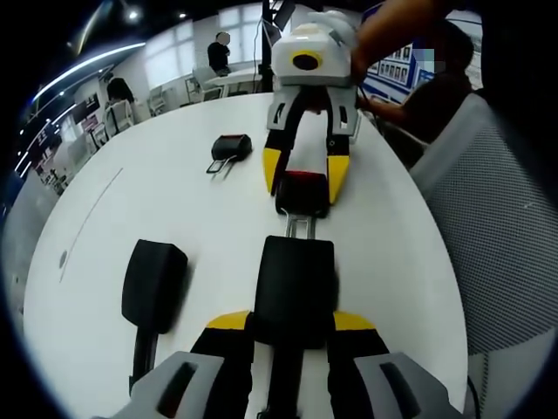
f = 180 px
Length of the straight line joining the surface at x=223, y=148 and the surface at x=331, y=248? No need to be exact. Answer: 198 millimetres.
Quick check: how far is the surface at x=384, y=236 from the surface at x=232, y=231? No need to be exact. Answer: 145 millimetres.
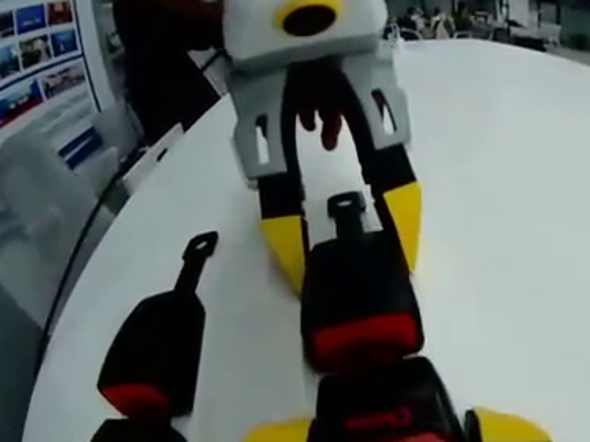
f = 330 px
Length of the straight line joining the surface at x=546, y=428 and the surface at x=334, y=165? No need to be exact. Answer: 277 millimetres.
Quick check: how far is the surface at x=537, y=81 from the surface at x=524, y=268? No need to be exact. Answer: 581 millimetres.
